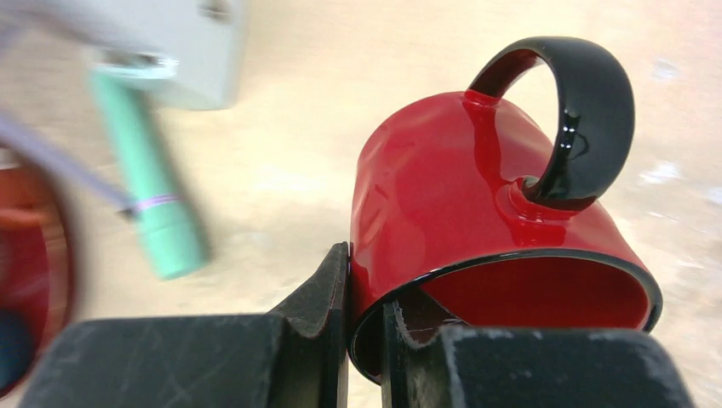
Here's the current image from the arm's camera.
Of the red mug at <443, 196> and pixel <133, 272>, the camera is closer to the red mug at <443, 196>.
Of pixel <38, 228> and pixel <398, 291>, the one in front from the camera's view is pixel <398, 291>.
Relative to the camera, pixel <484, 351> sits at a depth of 32 millimeters.
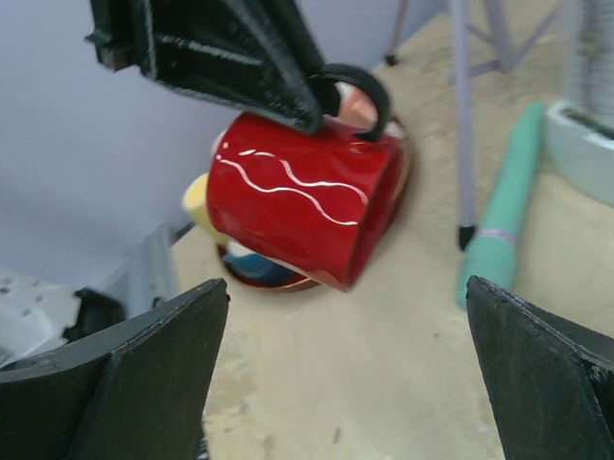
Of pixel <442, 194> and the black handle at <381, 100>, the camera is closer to the black handle at <381, 100>.
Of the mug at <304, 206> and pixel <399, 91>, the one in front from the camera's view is the mug at <304, 206>.
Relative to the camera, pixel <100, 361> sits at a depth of 79 millimeters.
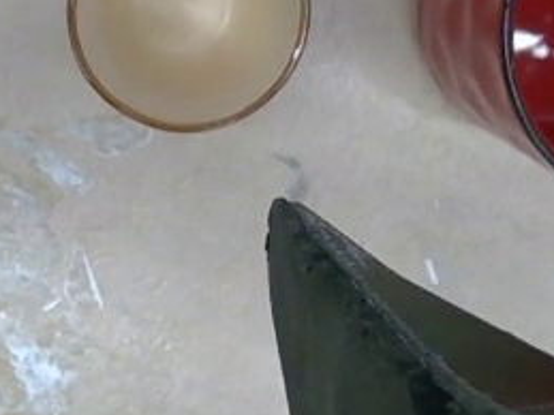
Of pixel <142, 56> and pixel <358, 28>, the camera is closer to pixel <142, 56>.
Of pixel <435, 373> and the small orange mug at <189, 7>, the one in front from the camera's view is pixel <435, 373>.
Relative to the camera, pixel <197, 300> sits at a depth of 321 millimeters.
